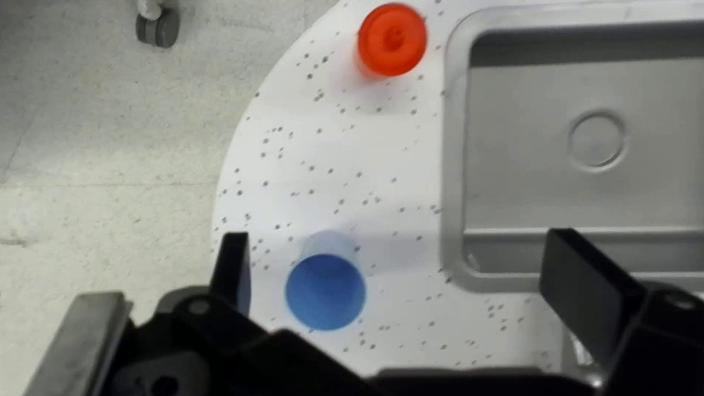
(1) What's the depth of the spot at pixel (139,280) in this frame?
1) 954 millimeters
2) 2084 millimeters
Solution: 1
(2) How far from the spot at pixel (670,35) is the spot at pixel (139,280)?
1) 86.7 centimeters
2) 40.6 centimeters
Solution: 1
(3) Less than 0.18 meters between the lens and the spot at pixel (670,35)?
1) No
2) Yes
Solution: 1
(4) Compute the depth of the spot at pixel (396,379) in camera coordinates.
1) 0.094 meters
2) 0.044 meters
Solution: 1
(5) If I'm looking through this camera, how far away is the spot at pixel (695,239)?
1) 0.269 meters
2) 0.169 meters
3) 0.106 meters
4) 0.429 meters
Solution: 4
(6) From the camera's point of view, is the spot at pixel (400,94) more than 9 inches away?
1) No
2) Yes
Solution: 2
